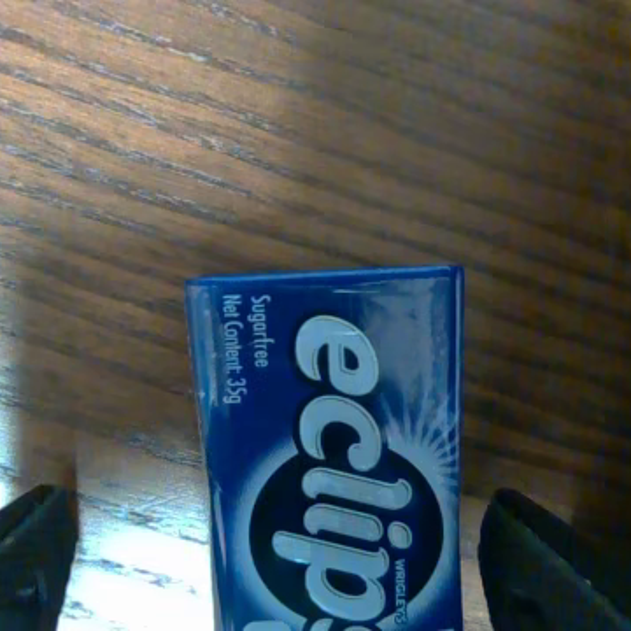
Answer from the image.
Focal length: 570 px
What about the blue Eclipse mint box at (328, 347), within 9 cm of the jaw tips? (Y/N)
Y
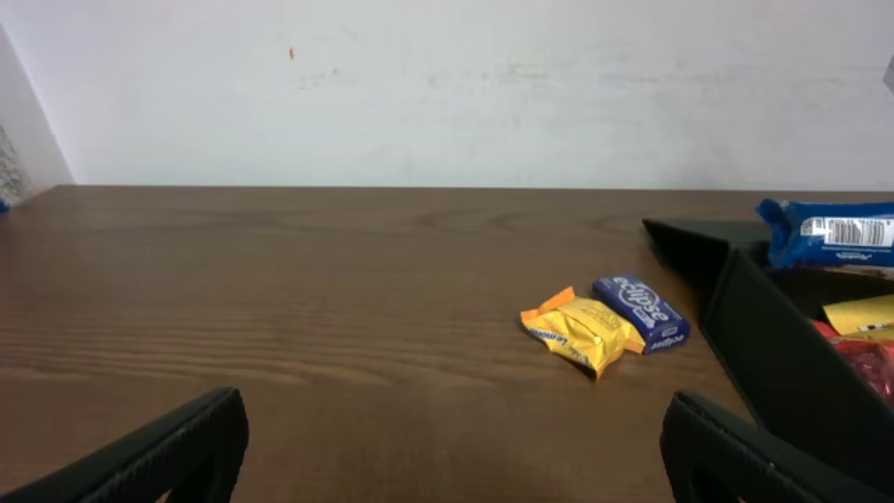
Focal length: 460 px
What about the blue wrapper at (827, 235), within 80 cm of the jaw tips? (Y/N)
Y
